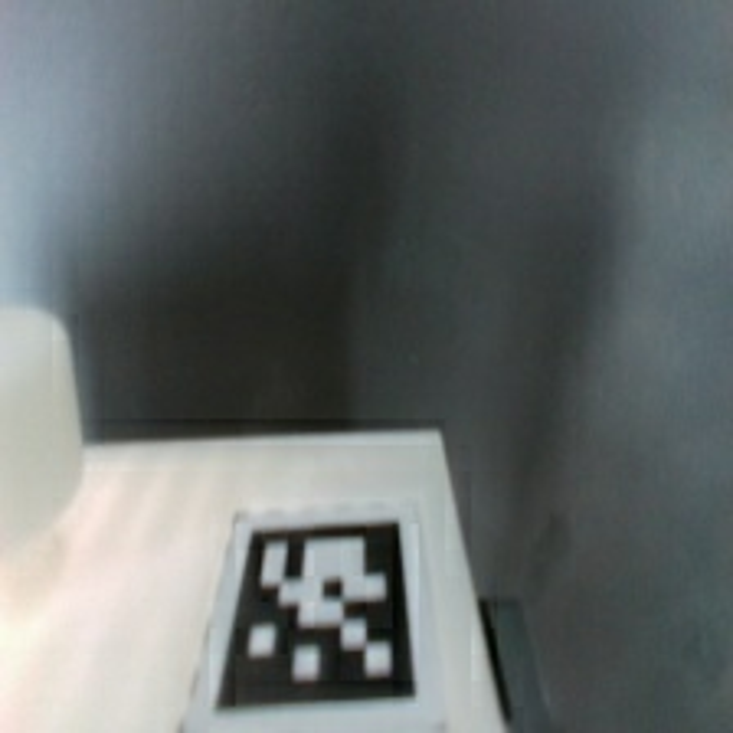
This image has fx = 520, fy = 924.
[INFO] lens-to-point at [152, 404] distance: 11.8 cm.
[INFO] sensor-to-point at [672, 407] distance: 11.7 cm.
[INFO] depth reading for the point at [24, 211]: 10.9 cm.
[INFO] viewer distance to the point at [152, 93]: 10.4 cm.
